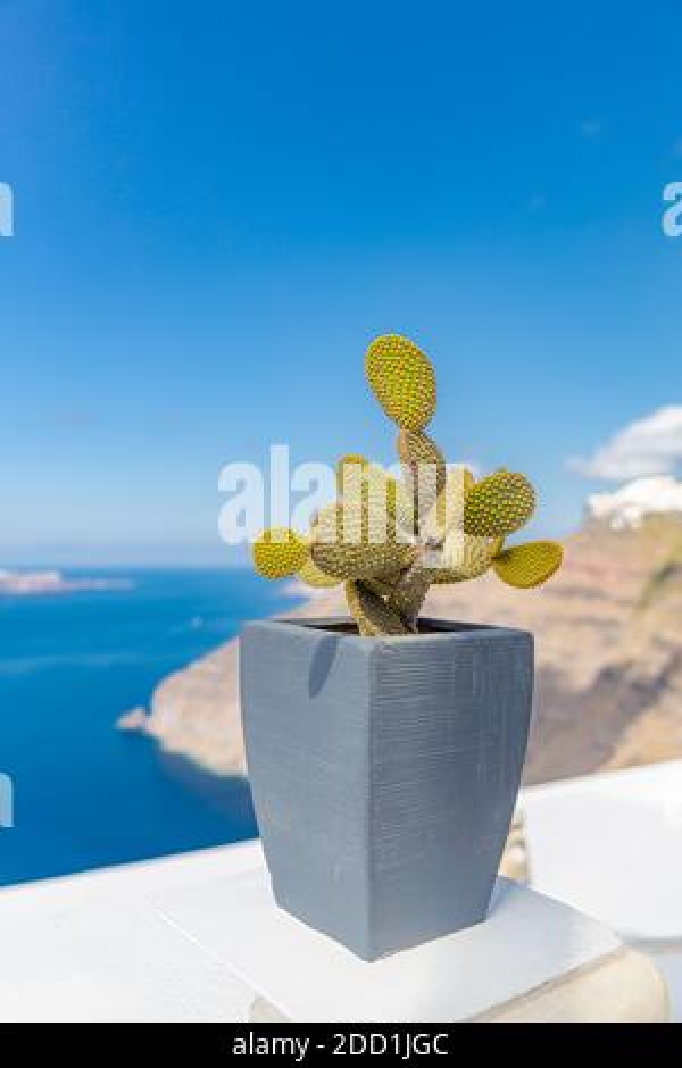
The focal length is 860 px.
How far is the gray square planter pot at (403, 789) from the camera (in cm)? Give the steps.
Endpoints: (354, 624), (354, 954)
Actual size ≈ 26.9 cm
Apparent size = 954 - 624 = 330 px
Depth = focal length * actual size / apparent size = 860 * 26.9 / 330 = 70.1 cm
